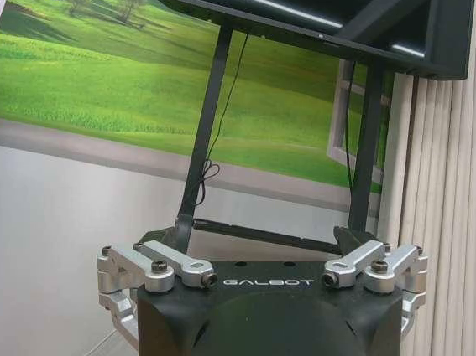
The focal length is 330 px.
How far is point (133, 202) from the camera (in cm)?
104.9
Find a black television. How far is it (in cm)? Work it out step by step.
Location: (391, 10)
Endpoints: (193, 16), (472, 16)
Size in the image = 472 - 193 = 279 px
True size ≈ 86.1 cm
Distance from the camera = focal length × true size / size in the image = 330 × 86.1 / 279 = 101.8 cm
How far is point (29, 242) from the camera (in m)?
0.996
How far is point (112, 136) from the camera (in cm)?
106.8
